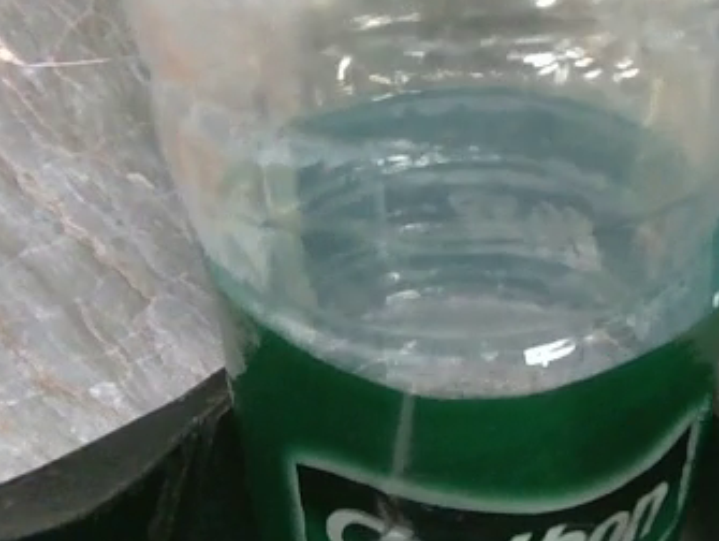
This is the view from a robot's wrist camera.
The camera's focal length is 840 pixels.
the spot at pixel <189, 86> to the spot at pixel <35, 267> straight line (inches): 2
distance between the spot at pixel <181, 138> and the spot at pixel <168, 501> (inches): 3
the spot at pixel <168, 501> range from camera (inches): 4
